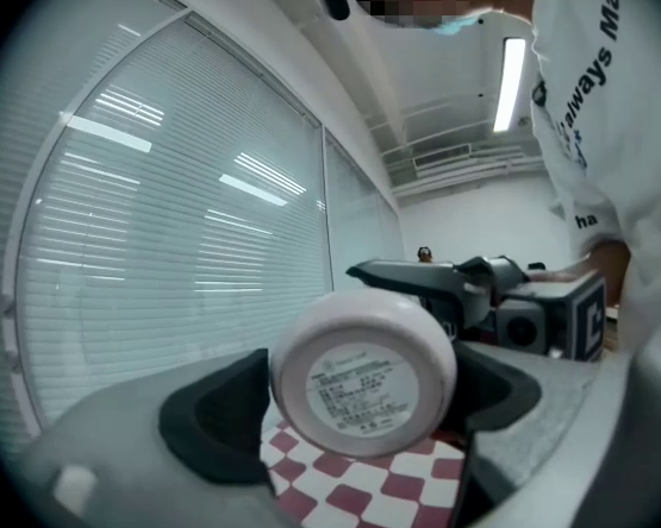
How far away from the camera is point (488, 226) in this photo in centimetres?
213.9

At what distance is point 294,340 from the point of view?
86 mm

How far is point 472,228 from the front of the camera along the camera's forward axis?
2286mm

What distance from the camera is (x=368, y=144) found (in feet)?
6.60

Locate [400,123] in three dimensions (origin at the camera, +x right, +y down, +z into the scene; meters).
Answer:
(0.885, -1.892, 1.890)

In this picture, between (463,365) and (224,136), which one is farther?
(224,136)

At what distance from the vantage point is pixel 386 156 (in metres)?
2.57

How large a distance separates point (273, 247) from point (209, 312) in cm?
31.4

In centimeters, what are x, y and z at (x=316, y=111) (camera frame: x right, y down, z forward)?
(-12.7, -105.6, 102.0)

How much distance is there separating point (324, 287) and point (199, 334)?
0.57 metres

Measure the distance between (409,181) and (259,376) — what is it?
127.34 inches

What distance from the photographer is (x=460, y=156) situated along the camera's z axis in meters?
1.91

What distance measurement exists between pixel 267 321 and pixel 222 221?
35.1 centimetres

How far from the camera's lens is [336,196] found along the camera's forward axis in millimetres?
1113

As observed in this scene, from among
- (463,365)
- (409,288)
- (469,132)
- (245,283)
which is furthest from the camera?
(469,132)

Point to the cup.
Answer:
[366, 369]

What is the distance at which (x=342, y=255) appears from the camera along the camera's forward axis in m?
1.06

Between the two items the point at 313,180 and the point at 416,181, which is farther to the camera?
the point at 416,181
